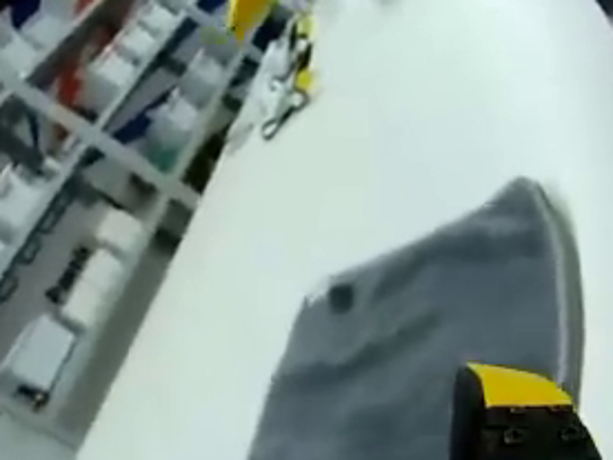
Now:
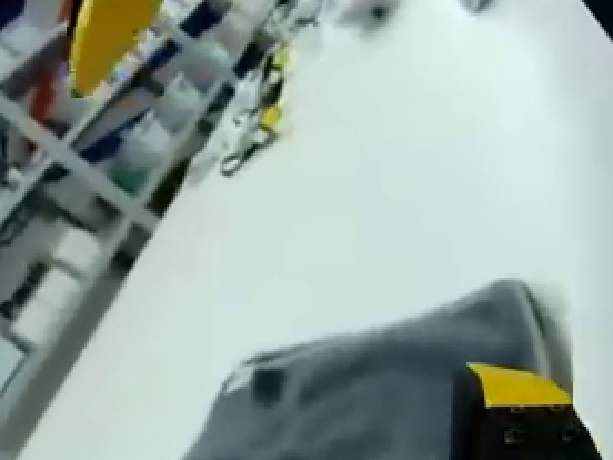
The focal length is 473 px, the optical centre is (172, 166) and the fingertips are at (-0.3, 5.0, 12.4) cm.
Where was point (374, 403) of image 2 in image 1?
[432, 289]
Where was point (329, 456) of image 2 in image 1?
[403, 337]
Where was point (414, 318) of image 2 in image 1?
[453, 220]
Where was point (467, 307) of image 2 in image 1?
[493, 204]
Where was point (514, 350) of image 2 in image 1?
[532, 228]
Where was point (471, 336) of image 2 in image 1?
[499, 225]
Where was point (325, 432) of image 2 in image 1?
[395, 323]
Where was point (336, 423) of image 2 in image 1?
[403, 314]
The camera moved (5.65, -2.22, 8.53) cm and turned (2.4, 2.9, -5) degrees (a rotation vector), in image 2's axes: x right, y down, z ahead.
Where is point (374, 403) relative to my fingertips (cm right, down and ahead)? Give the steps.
In image 1: (432, 289)
Lens distortion: too large to triangulate
Estimated depth ≈ 26.8 cm
Right of the camera ≈ 13.6 cm
Down from the camera ≈ 15.9 cm
Offset = (right, down, depth) - fingertips = (13.6, 15.9, 26.8) - (-0.3, 5.0, 12.4) = (13.9, 10.9, 14.4) cm
Between the fingers? no
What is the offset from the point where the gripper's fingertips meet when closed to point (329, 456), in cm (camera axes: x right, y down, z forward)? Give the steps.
In image 1: (403, 337)
Lens distortion: too large to triangulate
Estimated depth ≈ 26.5 cm
Right of the camera ≈ 10.7 cm
Down from the camera ≈ 19.7 cm
Offset = (right, down, depth) - fingertips = (10.7, 19.7, 26.5) - (-0.3, 5.0, 12.4) = (11.0, 14.7, 14.1) cm
Between the fingers? no
